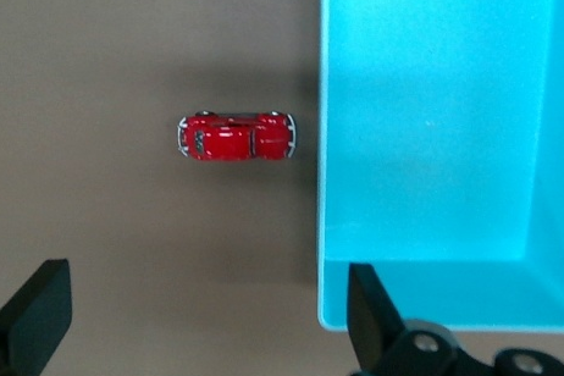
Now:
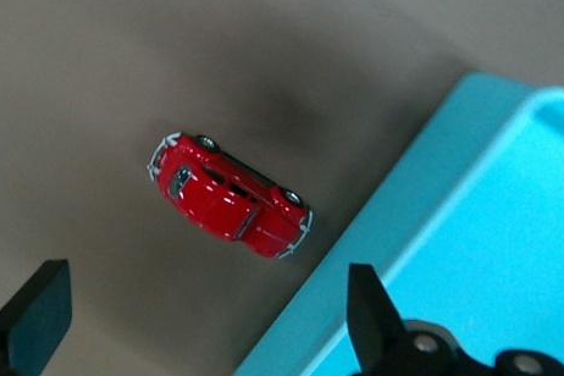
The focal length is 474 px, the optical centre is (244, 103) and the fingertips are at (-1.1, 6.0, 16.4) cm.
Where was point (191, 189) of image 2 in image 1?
[209, 143]
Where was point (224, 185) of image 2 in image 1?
[226, 126]
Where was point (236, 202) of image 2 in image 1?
[238, 132]
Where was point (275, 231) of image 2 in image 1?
[273, 136]
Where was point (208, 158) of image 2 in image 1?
[208, 119]
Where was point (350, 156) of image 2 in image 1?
[290, 70]
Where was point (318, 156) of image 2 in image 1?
[273, 86]
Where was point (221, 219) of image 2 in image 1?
[238, 149]
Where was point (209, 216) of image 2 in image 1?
[231, 152]
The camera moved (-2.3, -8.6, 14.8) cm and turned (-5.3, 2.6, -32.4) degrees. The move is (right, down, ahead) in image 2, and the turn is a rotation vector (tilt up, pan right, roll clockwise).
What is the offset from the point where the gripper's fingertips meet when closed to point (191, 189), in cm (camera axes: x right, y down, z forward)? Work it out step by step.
Same point in image 1: (209, 143)
Lens distortion: small
Corrected for the turn = (209, 143) rotated by (5.3, -2.6, 32.4) degrees = (184, 70)
Shift in y = 70 - 189 = -119 px
Pixels from centre = 70 - 103 = -33 px
Depth = (focal length * move down - pixels from centre * move ahead) / shift = (474 * (-8.6) - (-33) * 14.8) / (-119) = (-4076.4 - (-488.4)) / (-119) = -3588 / (-119) = 30.2 cm
Right of the camera = (x - centre x) * depth / focal length = (191 - 244) * 30.2 / 474 = -3.4 cm
Down from the camera = (y - centre y) * depth / focal length = (189 - 103) * 30.2 / 474 = 5.5 cm
From the fingertips = (right, down, depth) - fingertips = (-3.4, 5.5, 30.2) - (-1.1, 6.0, 16.4) = (-2.3, -0.5, 13.8) cm
Between the fingers? no
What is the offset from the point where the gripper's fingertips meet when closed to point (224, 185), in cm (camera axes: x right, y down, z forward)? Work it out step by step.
Same point in image 1: (226, 126)
Lens distortion: small
Corrected for the turn = (226, 126) rotated by (5.3, -2.6, 32.4) degrees = (208, 65)
Shift in y = 65 - 185 = -120 px
Pixels from centre = 65 - 103 = -38 px
Depth = (focal length * move down - pixels from centre * move ahead) / shift = (474 * (-8.6) - (-38) * 14.8) / (-120) = (-4076.4 - (-562.4)) / (-120) = -3514 / (-120) = 29.3 cm
Right of the camera = (x - centre x) * depth / focal length = (224 - 244) * 29.3 / 474 = -1.2 cm
Down from the camera = (y - centre y) * depth / focal length = (185 - 103) * 29.3 / 474 = 5.1 cm
From the fingertips = (right, down, depth) - fingertips = (-1.2, 5.1, 29.3) - (-1.1, 6.0, 16.4) = (-0.1, -0.9, 12.9) cm
Between the fingers? no
